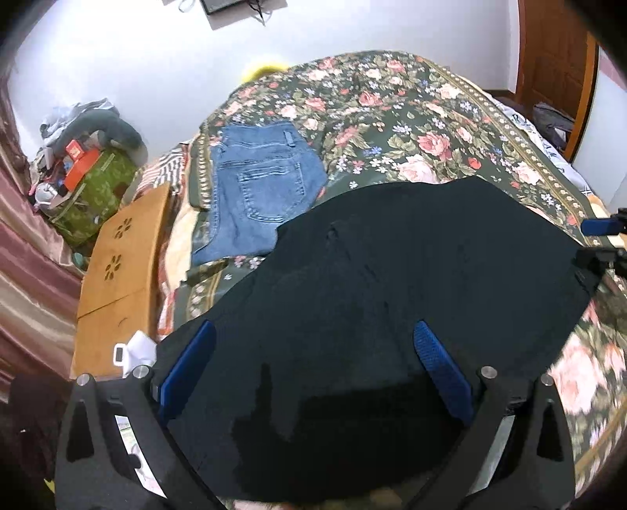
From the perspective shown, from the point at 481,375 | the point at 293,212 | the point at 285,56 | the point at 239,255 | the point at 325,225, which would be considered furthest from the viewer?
the point at 285,56

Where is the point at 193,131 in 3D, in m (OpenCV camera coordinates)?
(-0.765, -0.767, 1.244)

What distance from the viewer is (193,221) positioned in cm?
41.6

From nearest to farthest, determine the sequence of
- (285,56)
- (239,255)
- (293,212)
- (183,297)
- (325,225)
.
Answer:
1. (325,225)
2. (183,297)
3. (239,255)
4. (293,212)
5. (285,56)

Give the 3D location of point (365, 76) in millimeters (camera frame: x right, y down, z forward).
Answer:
(133, -459, 494)

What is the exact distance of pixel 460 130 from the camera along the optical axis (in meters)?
0.324

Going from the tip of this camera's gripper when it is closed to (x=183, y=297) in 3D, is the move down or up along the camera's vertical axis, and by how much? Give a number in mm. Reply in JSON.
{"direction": "down", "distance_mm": 29}

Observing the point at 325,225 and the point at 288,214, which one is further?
the point at 288,214

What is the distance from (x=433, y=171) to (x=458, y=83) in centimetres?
39.7

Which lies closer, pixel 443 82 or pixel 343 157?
pixel 343 157

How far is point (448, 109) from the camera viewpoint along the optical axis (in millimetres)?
352

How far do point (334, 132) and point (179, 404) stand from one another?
0.440 m

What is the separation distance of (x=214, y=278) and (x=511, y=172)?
0.520m

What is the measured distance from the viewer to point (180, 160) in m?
0.716

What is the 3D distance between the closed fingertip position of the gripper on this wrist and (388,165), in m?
0.223

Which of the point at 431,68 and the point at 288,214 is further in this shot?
the point at 431,68

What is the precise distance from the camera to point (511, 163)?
12.05 inches

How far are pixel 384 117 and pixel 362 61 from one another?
377 mm

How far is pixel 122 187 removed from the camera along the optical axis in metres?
0.785

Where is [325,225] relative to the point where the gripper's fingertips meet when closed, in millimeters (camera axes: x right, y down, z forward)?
(11, -61, 99)

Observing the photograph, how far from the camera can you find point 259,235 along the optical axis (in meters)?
0.373

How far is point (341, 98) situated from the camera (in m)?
0.521

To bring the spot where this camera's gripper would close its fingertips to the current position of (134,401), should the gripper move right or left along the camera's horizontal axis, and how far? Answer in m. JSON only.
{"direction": "left", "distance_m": 0.055}

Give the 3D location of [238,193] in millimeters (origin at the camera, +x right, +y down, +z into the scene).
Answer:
(-139, -108, 413)

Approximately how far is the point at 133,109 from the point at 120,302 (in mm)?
1325

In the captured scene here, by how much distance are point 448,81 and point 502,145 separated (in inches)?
9.41

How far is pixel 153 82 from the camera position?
2.902ft
